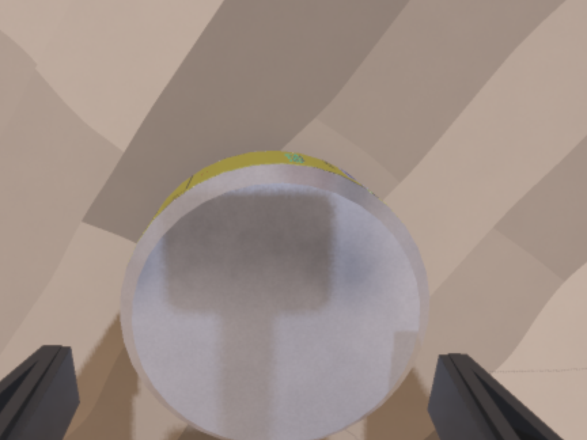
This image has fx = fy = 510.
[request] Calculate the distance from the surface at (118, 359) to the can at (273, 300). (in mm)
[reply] approx. 72 millimeters
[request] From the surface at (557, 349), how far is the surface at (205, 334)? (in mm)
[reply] approx. 129 millimeters
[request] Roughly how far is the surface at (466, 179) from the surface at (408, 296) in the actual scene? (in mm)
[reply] approx. 51 millimeters
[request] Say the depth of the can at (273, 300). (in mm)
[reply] approx. 133 millimeters
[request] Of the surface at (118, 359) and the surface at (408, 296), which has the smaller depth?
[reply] the surface at (408, 296)
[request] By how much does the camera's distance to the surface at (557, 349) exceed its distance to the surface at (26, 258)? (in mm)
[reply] approx. 28 millimeters
